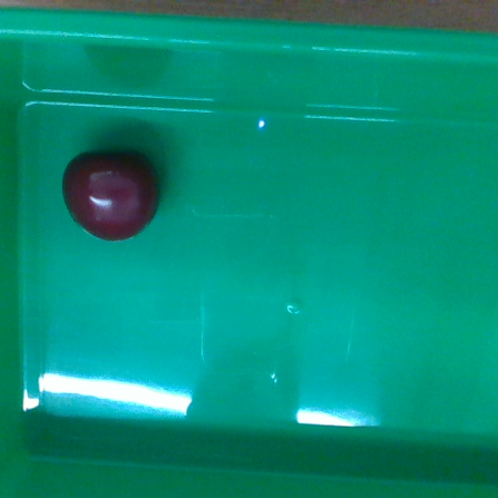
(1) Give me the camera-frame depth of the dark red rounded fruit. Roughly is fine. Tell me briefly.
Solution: Maybe 37 cm.
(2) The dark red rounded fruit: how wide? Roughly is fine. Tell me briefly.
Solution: I'd say 5 cm.
